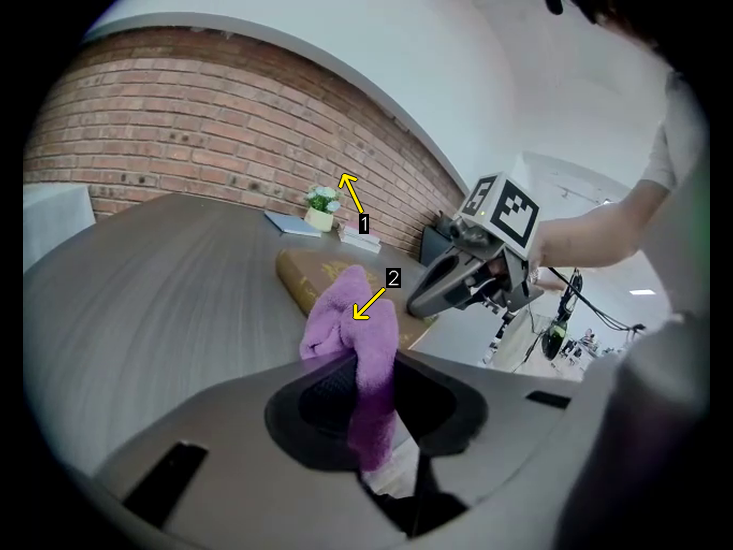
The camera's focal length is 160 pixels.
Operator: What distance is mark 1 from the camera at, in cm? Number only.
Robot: 72.1
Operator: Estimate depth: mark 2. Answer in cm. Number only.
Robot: 9.6
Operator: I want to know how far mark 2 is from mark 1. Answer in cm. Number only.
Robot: 80.6
